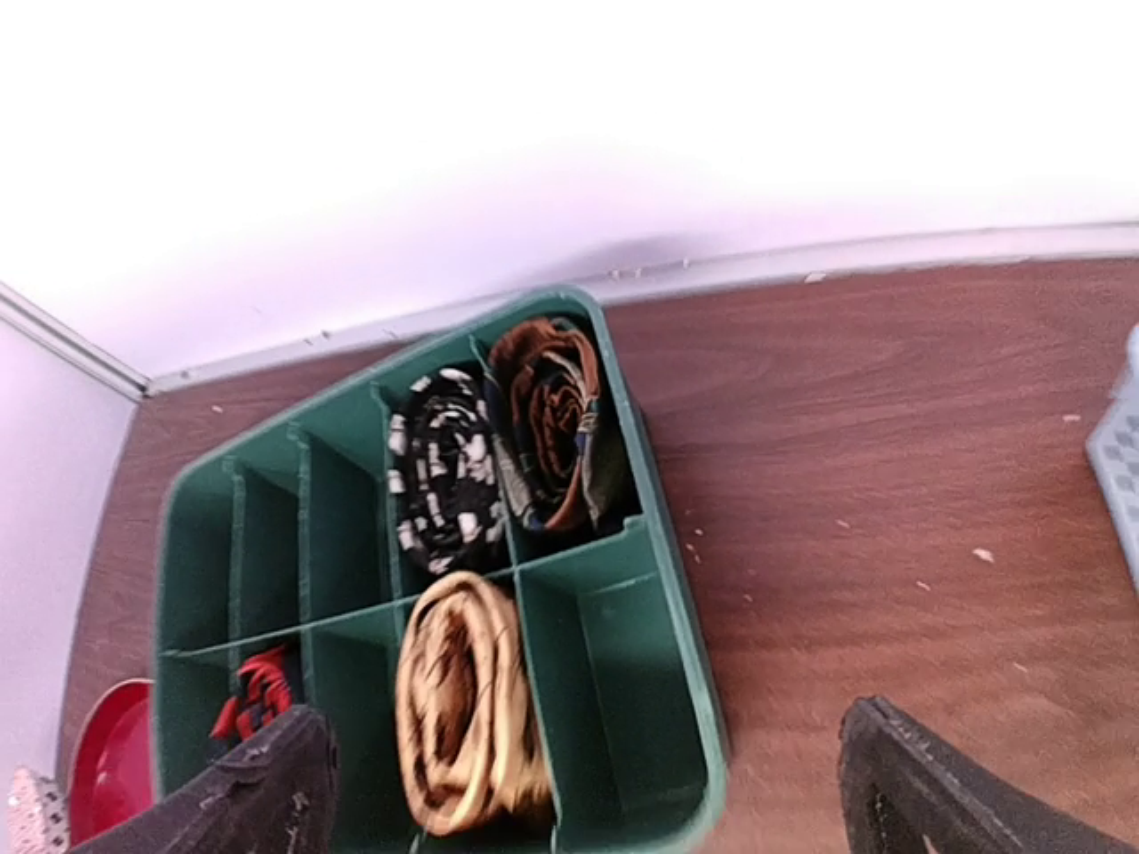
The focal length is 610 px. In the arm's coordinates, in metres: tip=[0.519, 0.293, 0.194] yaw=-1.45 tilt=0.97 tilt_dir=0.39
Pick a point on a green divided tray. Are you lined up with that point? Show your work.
Green divided tray: at (278, 541)
Going straight down, the gripper lands at: (699, 734)
Offset right in the image ~ -0.246 m
Offset up in the image ~ 0.103 m
Image right, in the arm's axes = (cos(yaw), sin(yaw)) = (cos(-1.45), sin(-1.45)) = (0.121, -0.993)
Image up, in the arm's axes = (-sin(yaw), cos(yaw)) = (0.993, 0.121)
Move = offset right * image right + offset up * image up = -0.246 * (0.121, -0.993) + 0.103 * (0.993, 0.121) = (0.073, 0.257) m
Target = tip + move = (0.519, 0.293) + (0.073, 0.257) = (0.592, 0.550) m
Distance to move = sqrt(0.073**2 + 0.257**2) = 0.267 m
Lined up (within 0.02 m)? 0.267 >= 0.02, so no
